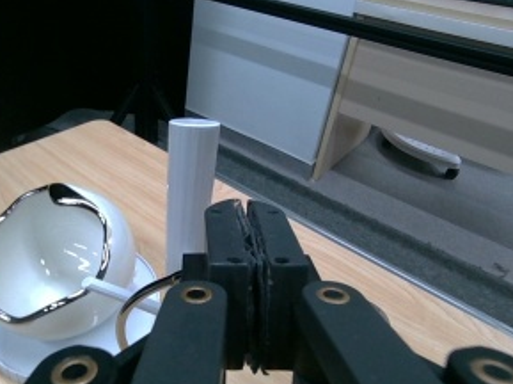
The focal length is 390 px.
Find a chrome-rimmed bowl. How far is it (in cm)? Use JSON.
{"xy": [57, 240], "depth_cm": 38.1}
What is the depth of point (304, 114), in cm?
156.8
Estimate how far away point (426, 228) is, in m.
1.50
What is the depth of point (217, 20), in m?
1.61
